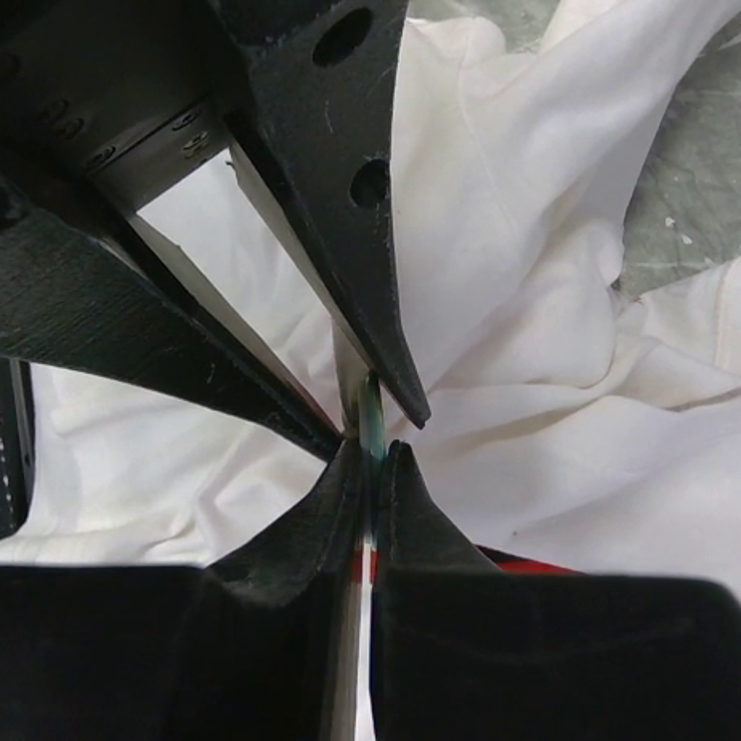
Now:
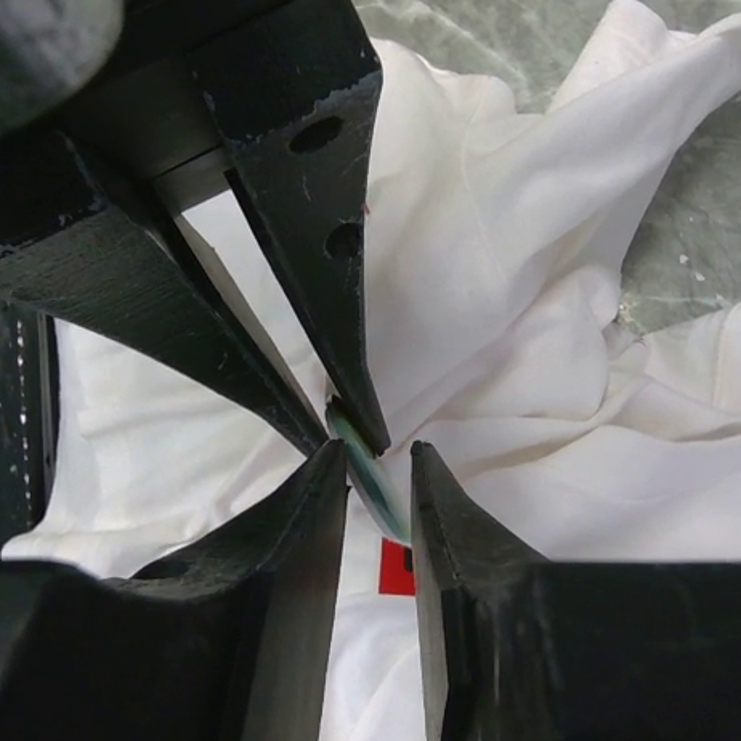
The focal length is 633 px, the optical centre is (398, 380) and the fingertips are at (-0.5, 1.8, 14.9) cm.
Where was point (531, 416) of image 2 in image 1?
[537, 382]
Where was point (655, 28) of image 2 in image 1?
out of view
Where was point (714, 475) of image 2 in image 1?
[717, 439]
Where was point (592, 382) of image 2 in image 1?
[599, 345]
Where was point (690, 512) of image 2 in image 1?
[690, 481]
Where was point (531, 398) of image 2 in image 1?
[537, 363]
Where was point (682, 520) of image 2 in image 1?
[682, 490]
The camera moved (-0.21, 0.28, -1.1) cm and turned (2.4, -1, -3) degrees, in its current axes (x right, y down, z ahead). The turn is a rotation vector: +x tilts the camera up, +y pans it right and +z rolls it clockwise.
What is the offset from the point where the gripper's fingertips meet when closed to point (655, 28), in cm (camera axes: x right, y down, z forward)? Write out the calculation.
In image 1: out of view, so can't triangulate
Depth ≈ 29.7 cm
Right of the camera ≈ 12.2 cm
Down from the camera ≈ -16.8 cm
From the fingertips = (right, down, depth) − fingertips = (12.2, -16.8, 29.7) − (-0.5, 1.8, 14.9) = (12.7, -18.6, 14.8) cm
Would the fingertips close on that exact spot? no
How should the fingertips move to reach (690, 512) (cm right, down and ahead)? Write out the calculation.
In image 1: (690, 481)
Lens distortion: small
Without the rotation = (690, 481) rotated by (-2.4, 1, 3) degrees = (699, 525)
Disparity in y = 525 − 512 = 13 px
Pixels from centre = 525 − 380 = 145 px
Depth = (focal length × move down − pixels from centre × move ahead) / disparity = (633 × 0.28 − 145 × (-1.1)) / 13 = (177.24 − (-159.5)) / 13 = 336.74 / 13 = 25.9 cm
Right of the camera = (x − centre x) × depth / focal length = (690 − 398) × 25.9 / 633 = 11.9 cm
Down from the camera = (y − centre y) × depth / focal length = (512 − 380) × 25.9 / 633 = 5.4 cm
From the fingertips = (right, down, depth) − fingertips = (11.9, 5.4, 25.9) − (-0.5, 1.8, 14.9) = (12.4, 3.6, 11.0) cm
Would the fingertips close on that exact spot? no
